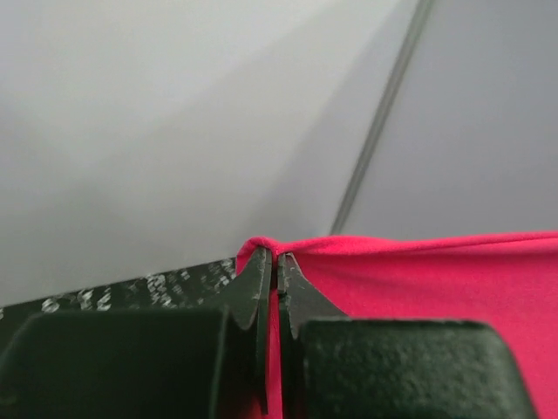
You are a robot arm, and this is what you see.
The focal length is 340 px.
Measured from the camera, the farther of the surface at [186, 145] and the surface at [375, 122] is the surface at [375, 122].
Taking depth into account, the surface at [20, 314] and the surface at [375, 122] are one hundred four centimetres apart.
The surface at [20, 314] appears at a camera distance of seventy-three centimetres.
